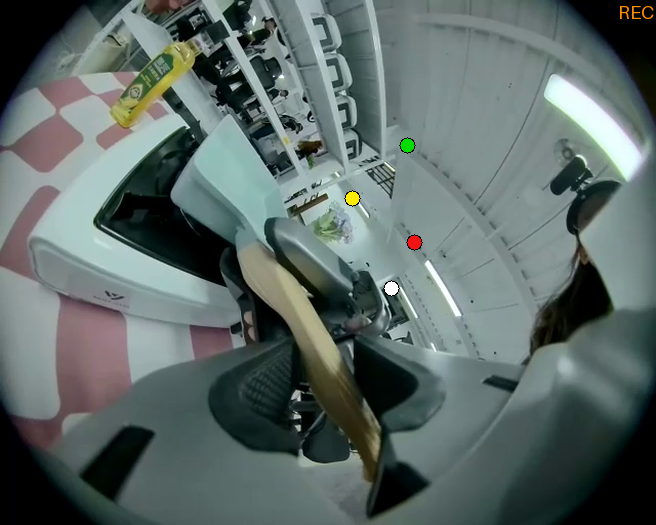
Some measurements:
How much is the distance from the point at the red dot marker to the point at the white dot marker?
Around 200 cm
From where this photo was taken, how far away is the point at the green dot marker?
Around 183 cm
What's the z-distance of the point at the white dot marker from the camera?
Around 505 cm
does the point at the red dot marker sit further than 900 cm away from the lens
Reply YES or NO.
NO
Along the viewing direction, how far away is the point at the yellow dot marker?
Around 528 cm
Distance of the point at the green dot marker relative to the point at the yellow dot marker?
Around 351 cm
